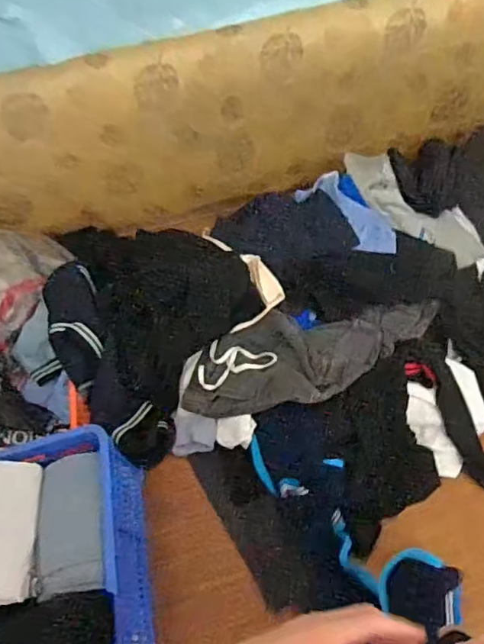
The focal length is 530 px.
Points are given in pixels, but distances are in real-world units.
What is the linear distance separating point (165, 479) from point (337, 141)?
3.475 feet

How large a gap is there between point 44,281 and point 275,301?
2.031 ft

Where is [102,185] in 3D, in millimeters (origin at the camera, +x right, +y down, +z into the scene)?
(-366, -358, 1528)

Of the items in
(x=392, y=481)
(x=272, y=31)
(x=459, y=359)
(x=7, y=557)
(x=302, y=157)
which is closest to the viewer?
(x=7, y=557)

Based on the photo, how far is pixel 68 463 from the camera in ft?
3.631

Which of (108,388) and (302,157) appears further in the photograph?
(302,157)

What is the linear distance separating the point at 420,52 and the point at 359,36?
0.179 metres

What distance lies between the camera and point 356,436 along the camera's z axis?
3.676 feet

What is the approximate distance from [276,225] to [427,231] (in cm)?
39.2

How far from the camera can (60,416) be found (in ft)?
4.482

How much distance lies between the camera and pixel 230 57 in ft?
4.600

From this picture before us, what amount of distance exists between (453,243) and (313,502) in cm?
76.7

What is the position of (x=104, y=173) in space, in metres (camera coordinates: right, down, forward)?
(-0.358, -0.384, 1.513)

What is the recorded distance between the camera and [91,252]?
1.419 meters

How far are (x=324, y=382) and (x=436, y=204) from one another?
67.9 cm

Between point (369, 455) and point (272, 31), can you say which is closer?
point (369, 455)

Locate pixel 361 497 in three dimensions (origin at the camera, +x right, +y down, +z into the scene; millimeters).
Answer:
(255, 375, 1086)

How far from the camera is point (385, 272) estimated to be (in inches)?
51.47

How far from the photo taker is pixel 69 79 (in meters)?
1.385

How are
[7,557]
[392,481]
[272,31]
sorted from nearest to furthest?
1. [7,557]
2. [392,481]
3. [272,31]

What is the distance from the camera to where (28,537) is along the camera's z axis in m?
1.022

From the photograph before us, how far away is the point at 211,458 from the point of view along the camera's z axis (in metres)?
1.198

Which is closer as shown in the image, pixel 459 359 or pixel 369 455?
pixel 369 455
